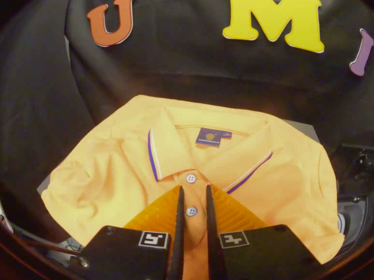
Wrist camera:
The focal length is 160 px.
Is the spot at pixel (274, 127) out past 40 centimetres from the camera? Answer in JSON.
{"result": false}

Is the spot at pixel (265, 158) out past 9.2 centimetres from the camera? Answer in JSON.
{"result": true}

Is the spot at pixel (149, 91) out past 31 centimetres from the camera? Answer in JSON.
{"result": true}

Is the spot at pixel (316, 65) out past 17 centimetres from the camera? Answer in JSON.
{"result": true}

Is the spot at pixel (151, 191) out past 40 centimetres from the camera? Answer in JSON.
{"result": false}

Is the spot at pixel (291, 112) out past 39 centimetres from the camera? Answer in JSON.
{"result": true}

